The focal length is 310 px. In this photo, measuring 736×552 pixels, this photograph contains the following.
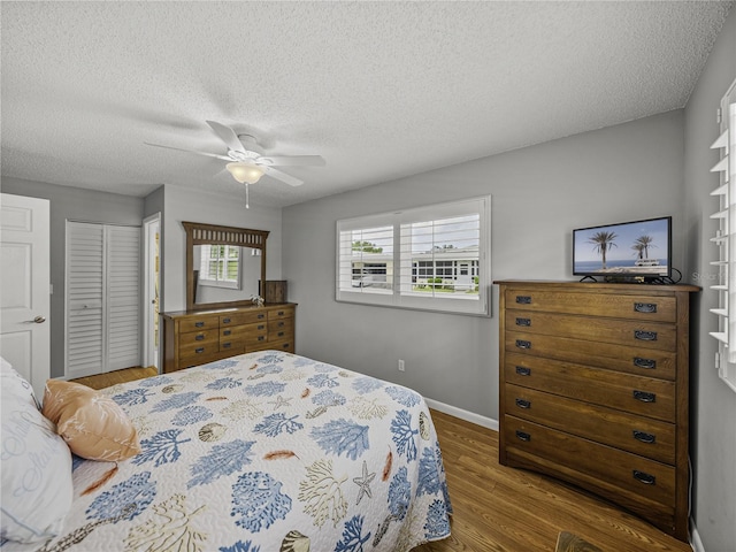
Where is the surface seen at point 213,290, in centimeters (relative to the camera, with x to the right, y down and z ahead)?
(-213, 20, 424)

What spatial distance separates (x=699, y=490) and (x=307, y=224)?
175 inches

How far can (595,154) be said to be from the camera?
229 cm

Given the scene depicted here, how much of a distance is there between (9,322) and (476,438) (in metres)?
4.06

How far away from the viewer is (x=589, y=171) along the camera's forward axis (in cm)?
232

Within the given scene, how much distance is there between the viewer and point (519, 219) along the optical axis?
2650 mm

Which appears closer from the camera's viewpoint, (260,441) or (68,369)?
(260,441)

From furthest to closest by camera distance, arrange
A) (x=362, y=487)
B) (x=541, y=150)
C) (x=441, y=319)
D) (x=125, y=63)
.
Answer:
1. (x=441, y=319)
2. (x=541, y=150)
3. (x=125, y=63)
4. (x=362, y=487)

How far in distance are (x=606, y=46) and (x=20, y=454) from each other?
269 cm

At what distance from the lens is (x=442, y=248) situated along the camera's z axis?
3.13m

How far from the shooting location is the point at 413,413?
5.73 ft

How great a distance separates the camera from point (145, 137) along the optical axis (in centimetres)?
242

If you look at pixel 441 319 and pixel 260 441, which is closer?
pixel 260 441

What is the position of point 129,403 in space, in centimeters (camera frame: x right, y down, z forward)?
(-135, 72, 174)

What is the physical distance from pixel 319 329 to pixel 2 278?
308 cm

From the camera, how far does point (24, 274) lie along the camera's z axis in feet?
8.67

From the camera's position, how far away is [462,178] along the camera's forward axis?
3.00m

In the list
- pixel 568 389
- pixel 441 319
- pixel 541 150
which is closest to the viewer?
pixel 568 389

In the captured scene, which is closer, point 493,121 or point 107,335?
point 493,121

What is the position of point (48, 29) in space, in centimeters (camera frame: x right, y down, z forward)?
(-139, -108, 134)

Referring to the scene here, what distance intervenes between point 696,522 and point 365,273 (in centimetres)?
315

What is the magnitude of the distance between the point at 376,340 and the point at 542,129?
266 centimetres

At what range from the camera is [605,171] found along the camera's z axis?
2252mm
